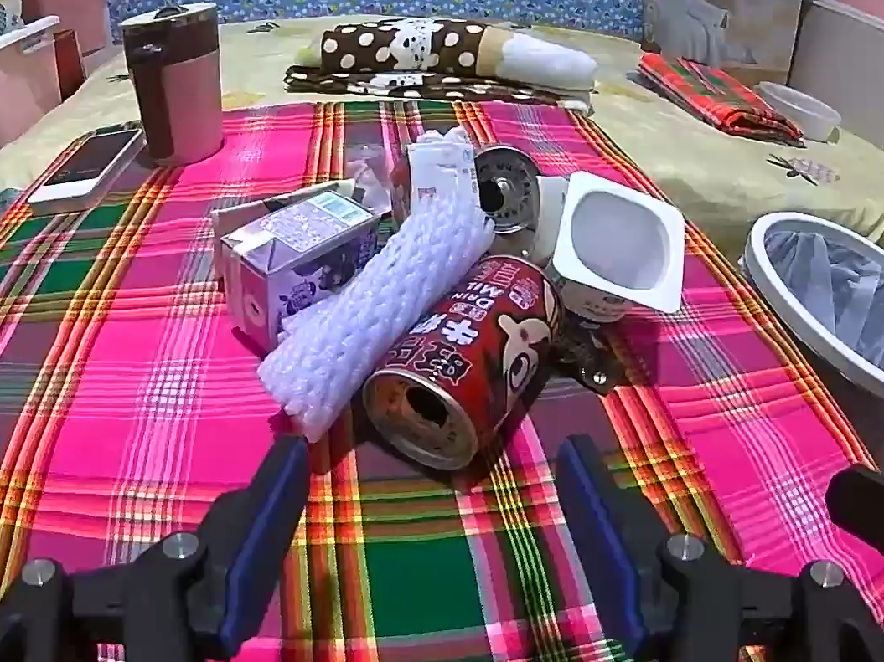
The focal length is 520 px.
1. Teleop here, how wide is the red can @ (472, 359) so I can set the jaws?
The real-world width of the red can @ (472, 359) is close to 3.8 inches.
2. What distance is the red can @ (472, 359) from the camera at?
From the viewpoint of this photo, the red can @ (472, 359) is 7.0 inches away.
